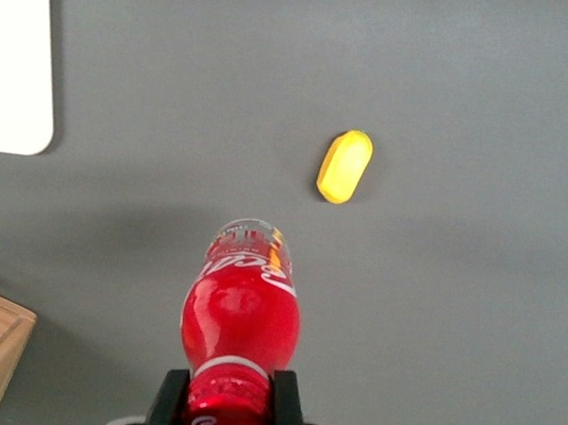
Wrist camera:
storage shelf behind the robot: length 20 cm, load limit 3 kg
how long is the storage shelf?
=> The storage shelf is 20 cm long.
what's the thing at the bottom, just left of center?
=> a red bottle with white lettering
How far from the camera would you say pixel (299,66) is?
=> I'd say 51.3 cm.
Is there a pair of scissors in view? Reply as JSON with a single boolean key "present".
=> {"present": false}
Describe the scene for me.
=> A wrist or gripper camera looks down at a plain grey surface, with a red bottle between the dark jaws at the bottom. A small yellow object lies near the middle. A white item with a rounded corner is cut off at the top left, and part of a brown object shows at the left edge.
